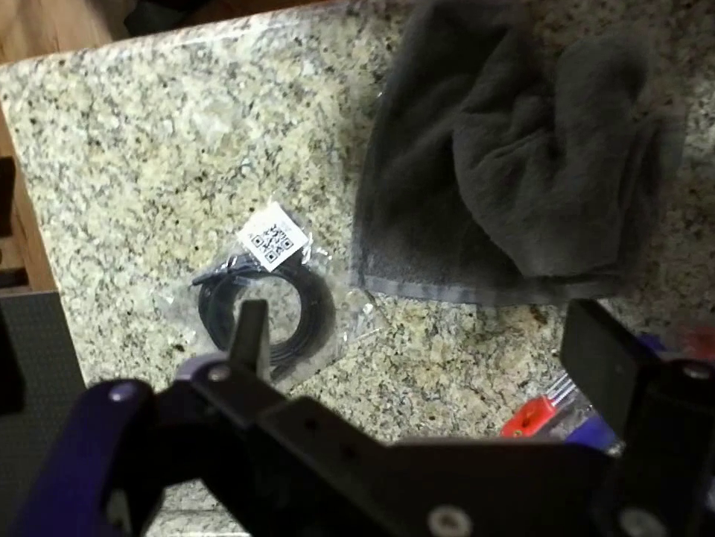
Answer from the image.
**Between the grey towel located at (x=509, y=164) and the white label located at (x=272, y=238), which is nearer the lens?**
The grey towel.

**I'd like the distance from the camera to the speckled stone counter located at (x=151, y=171). No need to be exact.**
54 centimeters.

**If I'm looking through this camera, how far away is pixel (x=255, y=23)? No need to be exact.**
49 centimeters.

**Checking: how far is pixel (x=59, y=24) from my camera right now? No need to be exact.**
139 centimeters.

